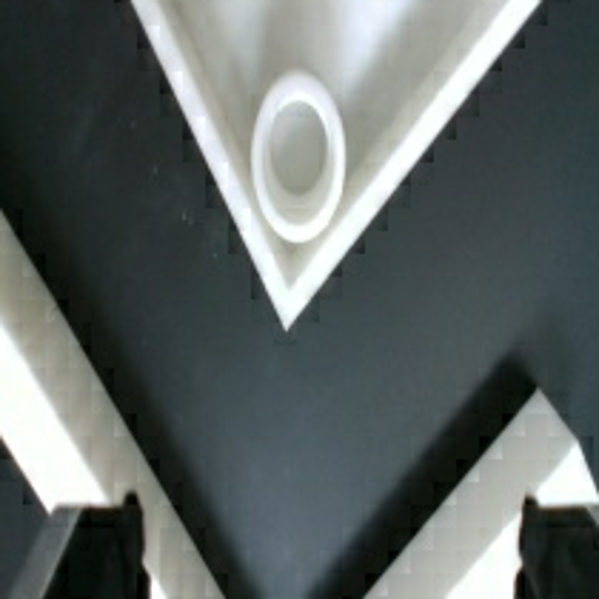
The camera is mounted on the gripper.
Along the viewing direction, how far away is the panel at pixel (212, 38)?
173 mm

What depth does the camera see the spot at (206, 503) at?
208 mm

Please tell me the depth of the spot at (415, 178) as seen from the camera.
187 mm

